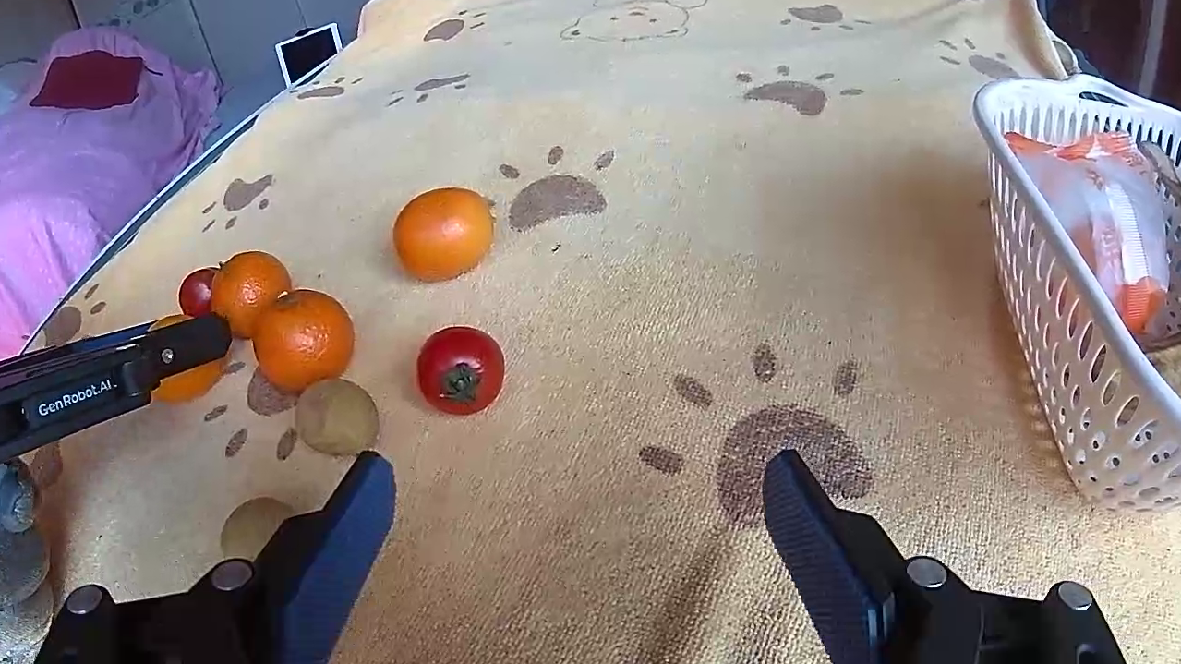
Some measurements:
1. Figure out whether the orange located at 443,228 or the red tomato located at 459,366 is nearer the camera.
red tomato
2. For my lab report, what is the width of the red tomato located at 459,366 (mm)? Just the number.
28
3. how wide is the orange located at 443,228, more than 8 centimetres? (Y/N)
N.
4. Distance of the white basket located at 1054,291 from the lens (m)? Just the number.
0.104
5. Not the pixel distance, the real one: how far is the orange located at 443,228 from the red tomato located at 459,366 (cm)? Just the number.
6.7
